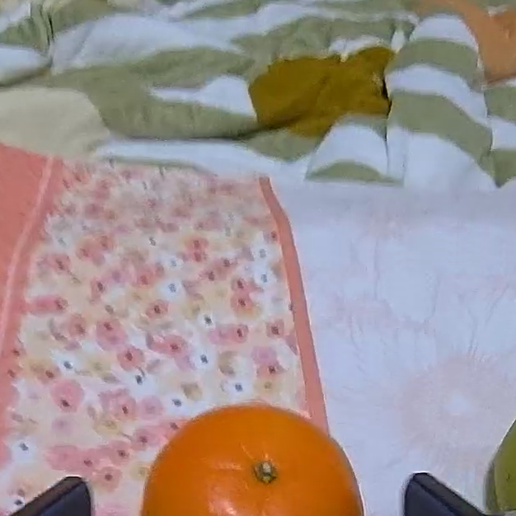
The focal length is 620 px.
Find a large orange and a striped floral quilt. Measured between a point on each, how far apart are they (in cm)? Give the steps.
Large orange: at (250, 513), depth ≈ 14.2 cm
Striped floral quilt: at (166, 42), depth ≈ 67.2 cm
Gap across the image ≈ 41.7 cm
Depth gap = 67.2 - 14.2 = 53.0 cm
Total distance = √(gap across the image² + depth gap²) = √(41.7² + 53.0²) = 67.4 cm
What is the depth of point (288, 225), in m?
0.260
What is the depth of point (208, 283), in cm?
23.7
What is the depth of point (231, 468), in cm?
14.6
